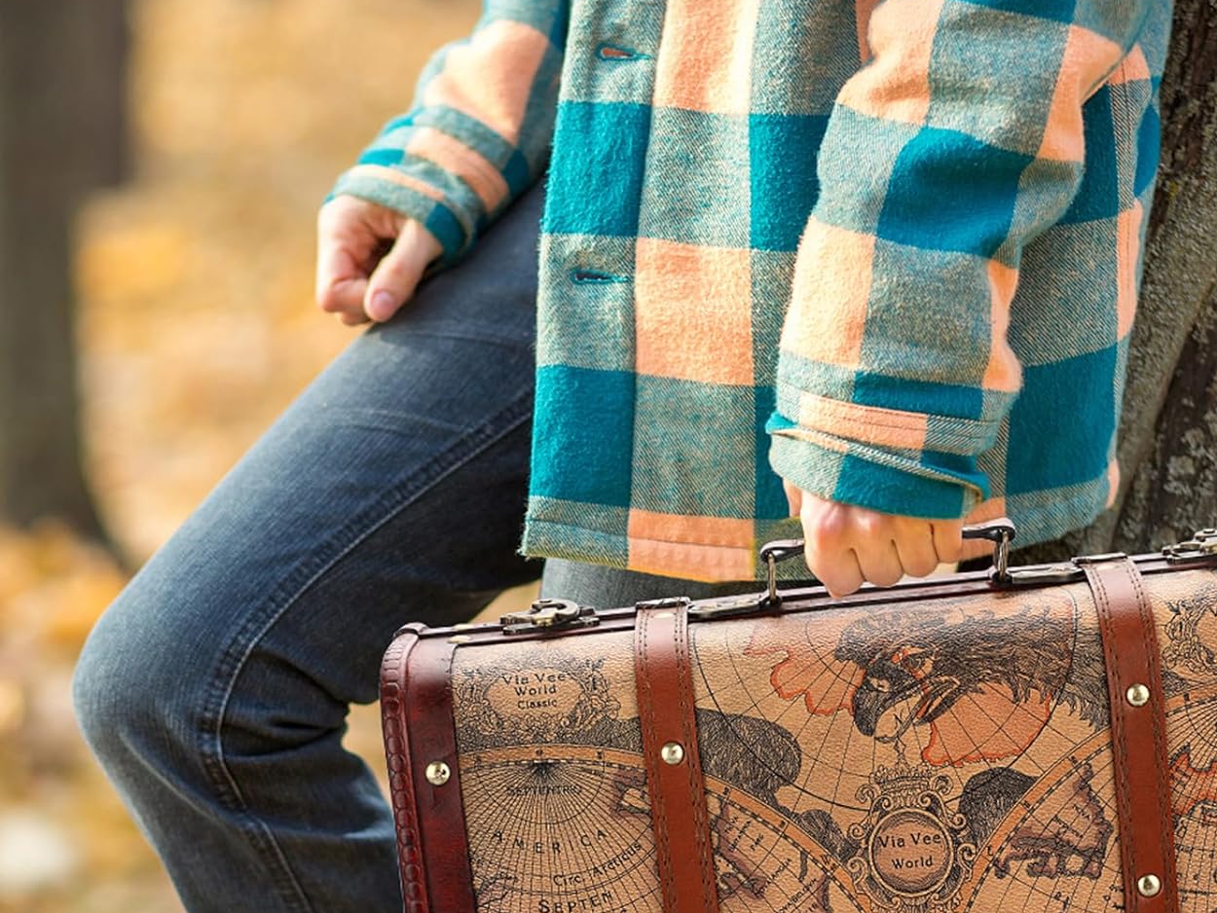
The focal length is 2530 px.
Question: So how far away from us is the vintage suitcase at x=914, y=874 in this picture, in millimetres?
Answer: approximately 1048 millimetres

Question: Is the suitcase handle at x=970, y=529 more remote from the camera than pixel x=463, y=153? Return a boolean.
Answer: false

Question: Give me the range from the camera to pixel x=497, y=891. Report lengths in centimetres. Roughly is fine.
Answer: approximately 105 centimetres

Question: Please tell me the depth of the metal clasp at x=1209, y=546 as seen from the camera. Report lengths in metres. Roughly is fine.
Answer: approximately 1.06 metres

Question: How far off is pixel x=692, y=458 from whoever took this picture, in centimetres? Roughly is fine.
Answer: approximately 108 centimetres

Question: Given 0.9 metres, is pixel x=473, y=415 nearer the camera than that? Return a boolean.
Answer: false

